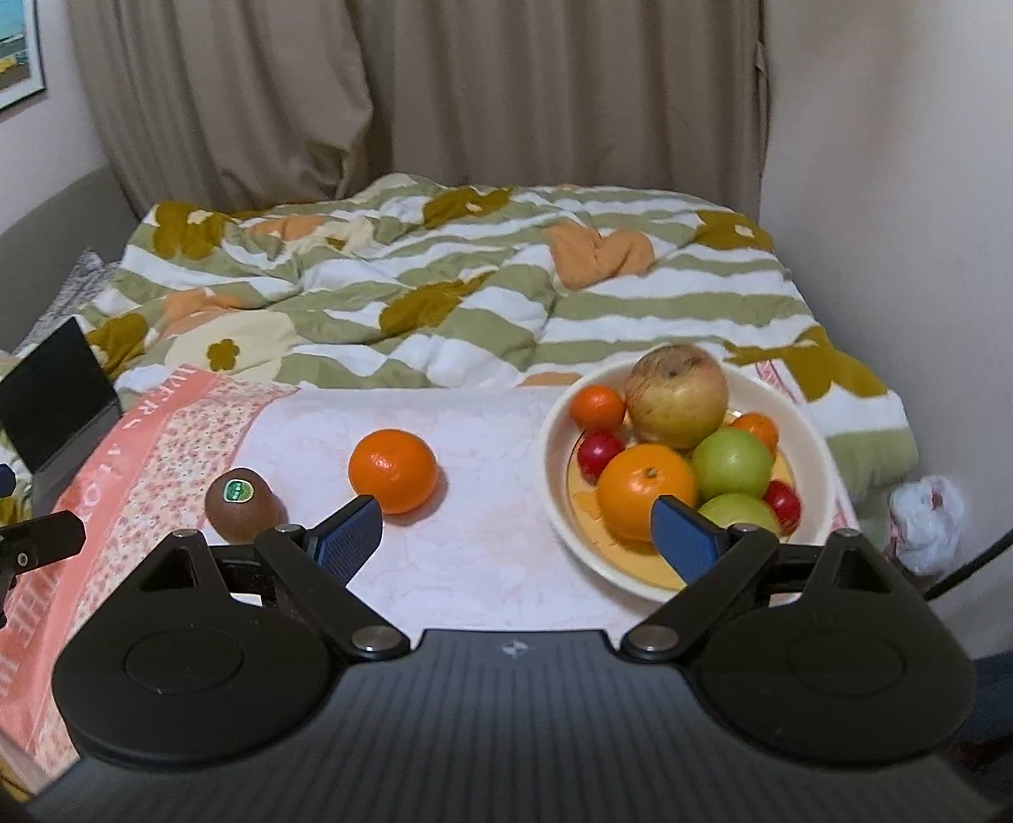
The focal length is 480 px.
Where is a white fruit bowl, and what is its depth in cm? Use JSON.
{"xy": [803, 447], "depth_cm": 28.6}
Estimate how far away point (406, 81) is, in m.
1.094
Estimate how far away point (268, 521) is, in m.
0.276
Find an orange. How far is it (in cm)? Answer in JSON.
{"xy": [392, 464], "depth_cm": 28.5}
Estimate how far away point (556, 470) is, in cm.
29.8
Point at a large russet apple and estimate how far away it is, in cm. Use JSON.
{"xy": [677, 387], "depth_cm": 28.5}
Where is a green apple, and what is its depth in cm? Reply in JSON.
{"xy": [733, 461], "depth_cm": 25.6}
